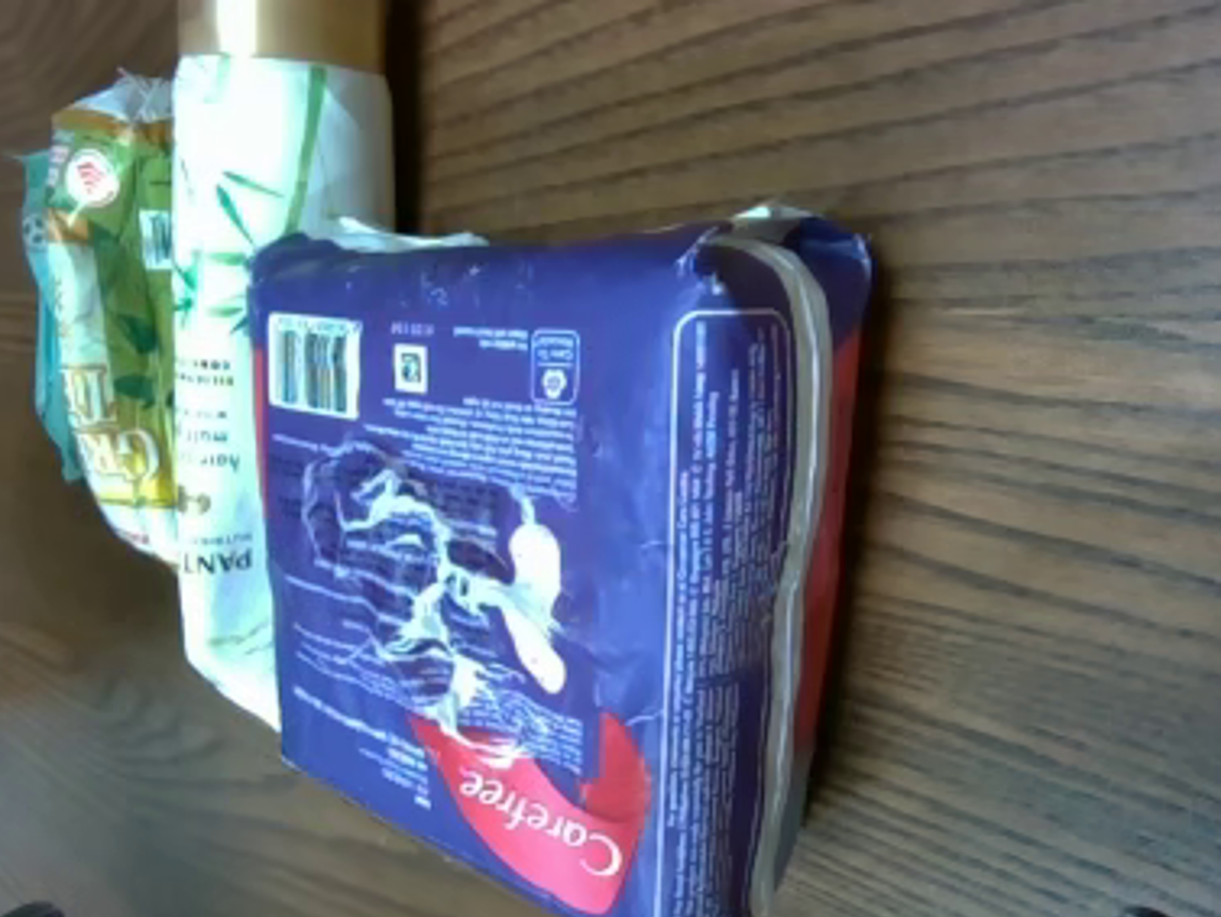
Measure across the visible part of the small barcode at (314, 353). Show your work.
Physical size ≈ 1.8 cm
Opposite edges: (314, 319), (314, 413)
Apparent size = 413 - 319 = 94 px
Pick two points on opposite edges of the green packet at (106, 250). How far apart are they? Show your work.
Physical size ≈ 11.8 cm
Opposite edges: (104, 92), (111, 523)
Apparent size = sqrt((111 - 104)^2 + (523 - 92)^2) = 431 px
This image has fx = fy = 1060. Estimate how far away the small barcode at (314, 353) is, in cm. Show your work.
Depth = focal length * physical size / apparent size = 1060 * 1.8 / 94 = 20.3 cm
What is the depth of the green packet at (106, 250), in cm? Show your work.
Depth = focal length * physical size / apparent size = 1060 * 11.8 / 431 = 29.0 cm
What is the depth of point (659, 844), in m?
0.17
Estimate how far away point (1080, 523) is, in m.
0.17
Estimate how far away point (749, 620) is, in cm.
16.8
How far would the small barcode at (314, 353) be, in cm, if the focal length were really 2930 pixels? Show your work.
Depth = focal length * physical size / apparent size = 2930 * 1.8 / 94 = 56.1 cm
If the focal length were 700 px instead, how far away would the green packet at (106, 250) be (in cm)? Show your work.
Depth = focal length * physical size / apparent size = 700 * 11.8 / 431 = 19.2 cm
